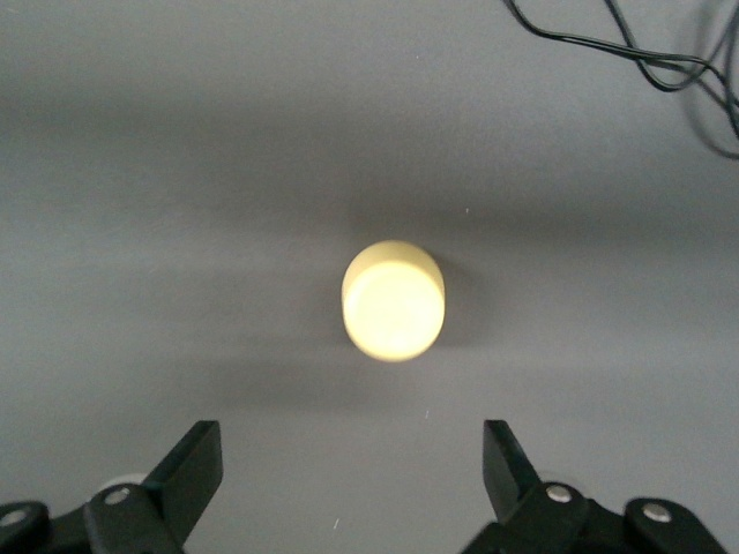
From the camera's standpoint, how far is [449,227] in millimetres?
334

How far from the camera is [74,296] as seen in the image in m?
0.35

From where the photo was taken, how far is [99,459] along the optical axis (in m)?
0.36

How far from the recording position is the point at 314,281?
34.1cm

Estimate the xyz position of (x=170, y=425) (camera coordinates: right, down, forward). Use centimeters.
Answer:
(-16.3, 11.8, 35.8)

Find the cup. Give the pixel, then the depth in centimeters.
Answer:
(394, 300), 24.8 centimeters

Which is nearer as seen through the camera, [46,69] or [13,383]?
[46,69]

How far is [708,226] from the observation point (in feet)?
1.08

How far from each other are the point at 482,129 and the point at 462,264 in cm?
10.0

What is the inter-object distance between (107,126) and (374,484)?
0.34 metres

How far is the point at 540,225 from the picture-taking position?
0.33 metres

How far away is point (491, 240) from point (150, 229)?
25.8cm

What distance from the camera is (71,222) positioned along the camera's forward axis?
0.34m

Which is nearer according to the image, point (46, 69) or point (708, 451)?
point (46, 69)

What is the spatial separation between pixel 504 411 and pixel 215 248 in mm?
257

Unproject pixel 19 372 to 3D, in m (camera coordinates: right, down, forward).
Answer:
(-0.284, 0.075, 0.356)

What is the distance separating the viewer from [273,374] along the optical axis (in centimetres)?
35.1
